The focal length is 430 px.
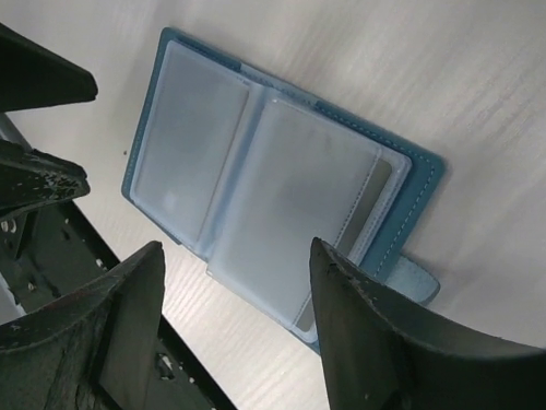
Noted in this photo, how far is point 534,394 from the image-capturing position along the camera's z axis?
43mm

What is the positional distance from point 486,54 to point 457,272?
0.253 feet

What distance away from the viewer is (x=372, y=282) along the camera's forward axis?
10.7 centimetres

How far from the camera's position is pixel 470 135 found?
5.95 inches

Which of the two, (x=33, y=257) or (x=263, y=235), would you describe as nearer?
(x=263, y=235)

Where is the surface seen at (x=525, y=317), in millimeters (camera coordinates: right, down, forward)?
(86, 38, 151)

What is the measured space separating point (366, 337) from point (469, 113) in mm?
100

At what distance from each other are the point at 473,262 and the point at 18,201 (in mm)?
171

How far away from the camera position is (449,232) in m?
0.160

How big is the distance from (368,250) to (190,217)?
3.75 inches

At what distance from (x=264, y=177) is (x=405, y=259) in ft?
0.225

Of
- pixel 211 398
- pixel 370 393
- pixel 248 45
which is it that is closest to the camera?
pixel 370 393

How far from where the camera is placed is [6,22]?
31.1 cm

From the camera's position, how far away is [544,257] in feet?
0.477

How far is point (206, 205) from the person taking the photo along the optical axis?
21.4 cm

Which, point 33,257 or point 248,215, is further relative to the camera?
point 33,257

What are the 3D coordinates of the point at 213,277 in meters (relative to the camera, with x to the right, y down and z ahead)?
(-0.029, 0.035, 0.211)

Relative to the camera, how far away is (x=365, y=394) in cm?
8.6

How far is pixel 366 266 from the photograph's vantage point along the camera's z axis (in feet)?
0.574

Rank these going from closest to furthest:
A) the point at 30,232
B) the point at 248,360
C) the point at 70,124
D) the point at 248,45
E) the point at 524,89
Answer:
1. the point at 524,89
2. the point at 248,45
3. the point at 248,360
4. the point at 70,124
5. the point at 30,232

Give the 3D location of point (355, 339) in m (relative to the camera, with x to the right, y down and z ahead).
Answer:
(0.017, 0.029, 0.093)

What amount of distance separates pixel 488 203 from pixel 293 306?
0.091m
